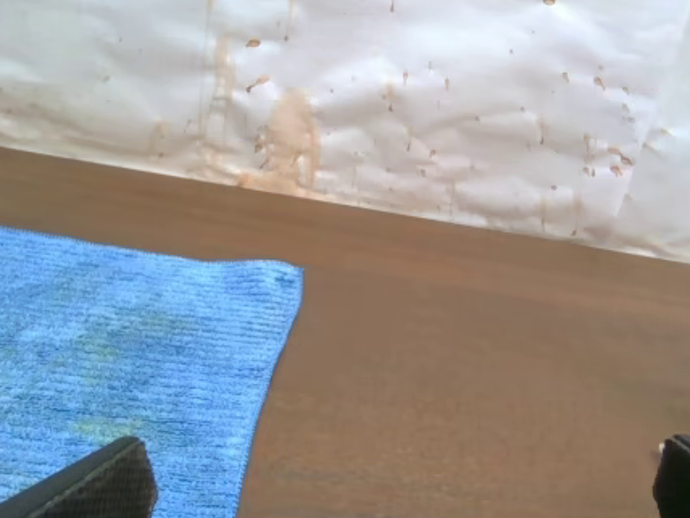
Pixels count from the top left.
Tell me whether the cloth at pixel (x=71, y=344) is left or right of the end effector. Left, judging by the image.
